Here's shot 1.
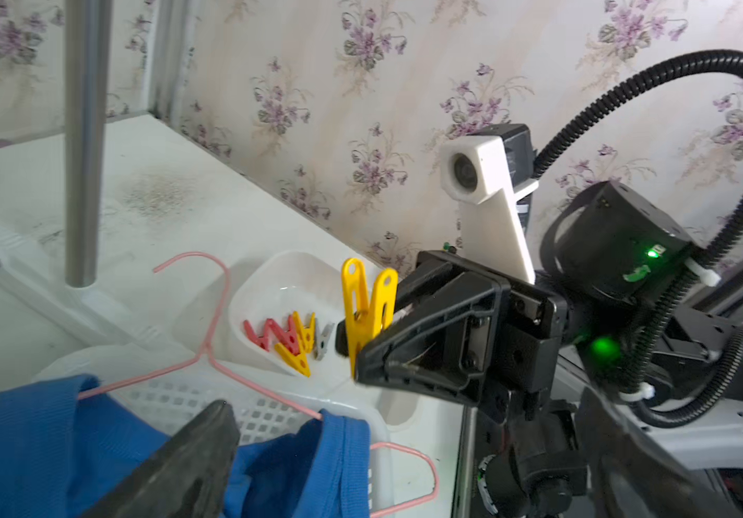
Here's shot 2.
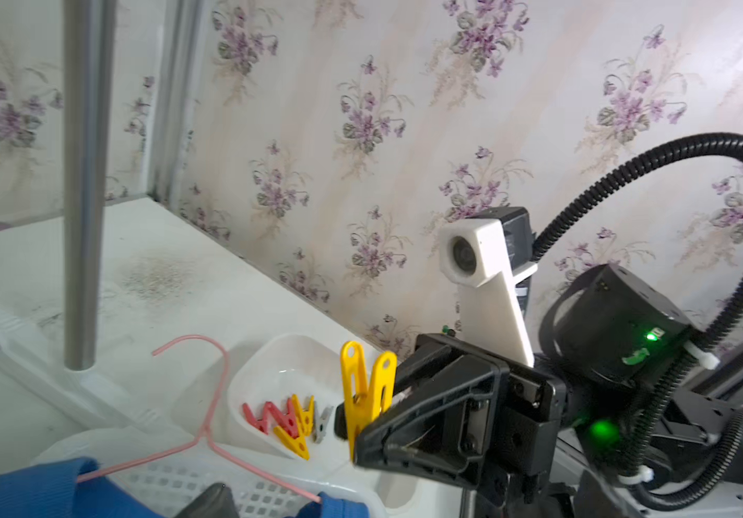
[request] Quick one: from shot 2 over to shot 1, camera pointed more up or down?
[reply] Down.
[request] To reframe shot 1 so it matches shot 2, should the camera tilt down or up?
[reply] Up.
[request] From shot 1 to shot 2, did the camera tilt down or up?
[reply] Up.
